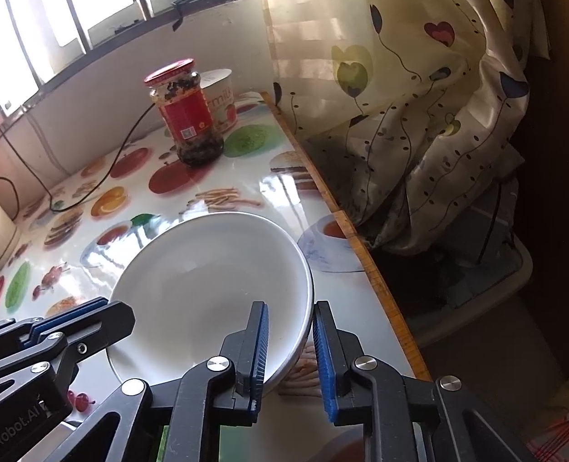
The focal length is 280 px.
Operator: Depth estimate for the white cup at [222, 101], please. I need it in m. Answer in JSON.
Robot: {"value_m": 0.375}
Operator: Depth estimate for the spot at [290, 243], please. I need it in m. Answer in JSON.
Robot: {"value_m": 0.137}
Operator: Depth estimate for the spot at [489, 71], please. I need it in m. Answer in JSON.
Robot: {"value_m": 0.252}
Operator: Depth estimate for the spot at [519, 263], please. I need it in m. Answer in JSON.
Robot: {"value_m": 0.474}
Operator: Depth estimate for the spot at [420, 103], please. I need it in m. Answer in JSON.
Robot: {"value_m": 0.339}
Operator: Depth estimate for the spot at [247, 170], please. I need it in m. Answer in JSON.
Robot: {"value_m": 0.317}
